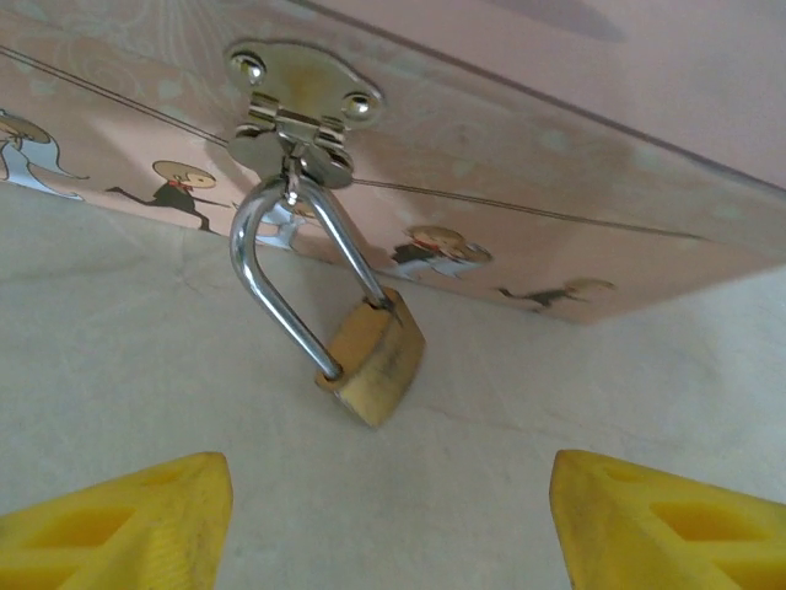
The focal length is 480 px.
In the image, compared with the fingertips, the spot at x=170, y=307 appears higher.
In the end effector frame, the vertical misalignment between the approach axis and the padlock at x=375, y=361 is 0.8 centimetres up.
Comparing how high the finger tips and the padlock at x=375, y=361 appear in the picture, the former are lower.
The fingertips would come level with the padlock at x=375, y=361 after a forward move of 2.9 centimetres.
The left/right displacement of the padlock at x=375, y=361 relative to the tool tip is 0.3 centimetres to the left.
